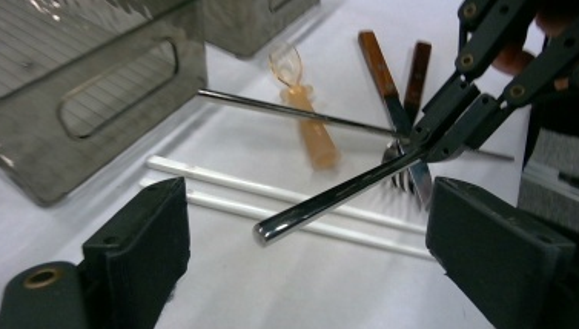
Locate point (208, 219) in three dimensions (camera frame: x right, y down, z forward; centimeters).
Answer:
(-5.0, 3.3, 20.2)

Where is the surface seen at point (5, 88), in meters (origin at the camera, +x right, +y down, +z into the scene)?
(-0.216, -0.058, 0.248)

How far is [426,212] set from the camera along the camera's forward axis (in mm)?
221

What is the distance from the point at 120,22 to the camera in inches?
11.39

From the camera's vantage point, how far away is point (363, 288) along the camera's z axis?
18.5 centimetres

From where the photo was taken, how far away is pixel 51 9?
0.319 m

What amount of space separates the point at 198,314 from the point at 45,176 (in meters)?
0.113

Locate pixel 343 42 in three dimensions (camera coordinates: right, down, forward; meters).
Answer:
(0.054, -0.123, 0.339)

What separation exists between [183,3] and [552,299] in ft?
0.726

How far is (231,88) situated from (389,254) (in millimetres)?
178

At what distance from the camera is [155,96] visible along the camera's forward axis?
22.4 centimetres

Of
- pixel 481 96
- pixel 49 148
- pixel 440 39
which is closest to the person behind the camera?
pixel 481 96

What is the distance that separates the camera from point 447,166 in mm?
250

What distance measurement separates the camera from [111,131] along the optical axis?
204 millimetres

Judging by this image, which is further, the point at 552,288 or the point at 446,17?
the point at 446,17

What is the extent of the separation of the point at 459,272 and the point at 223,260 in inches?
5.17

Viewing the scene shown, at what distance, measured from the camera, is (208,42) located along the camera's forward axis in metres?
0.314

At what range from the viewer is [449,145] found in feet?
0.535

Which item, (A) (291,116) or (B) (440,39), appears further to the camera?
(B) (440,39)

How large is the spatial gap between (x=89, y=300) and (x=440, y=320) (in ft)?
0.582

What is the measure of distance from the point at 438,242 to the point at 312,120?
0.516 feet

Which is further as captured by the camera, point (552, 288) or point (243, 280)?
point (243, 280)

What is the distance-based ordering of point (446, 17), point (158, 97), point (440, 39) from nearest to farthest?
point (158, 97)
point (440, 39)
point (446, 17)
